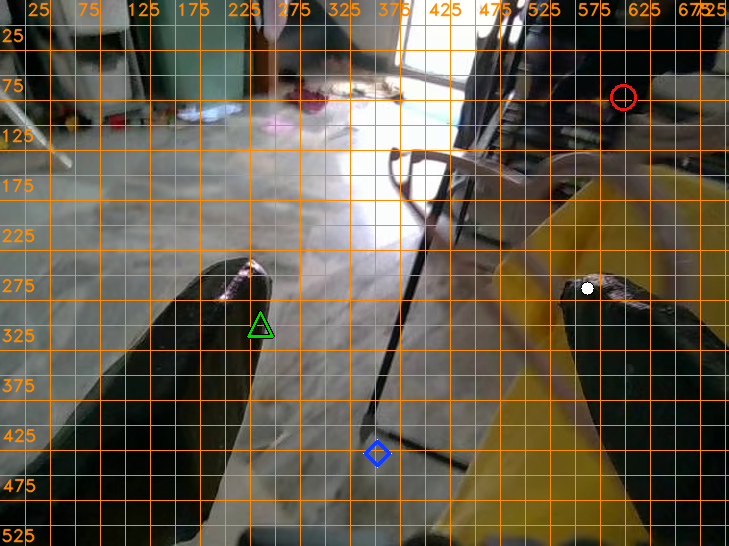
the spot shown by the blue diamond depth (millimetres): 892
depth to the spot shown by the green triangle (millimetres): 95
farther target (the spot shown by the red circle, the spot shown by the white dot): spot shown by the red circle
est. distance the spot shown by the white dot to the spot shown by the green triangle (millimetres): 67
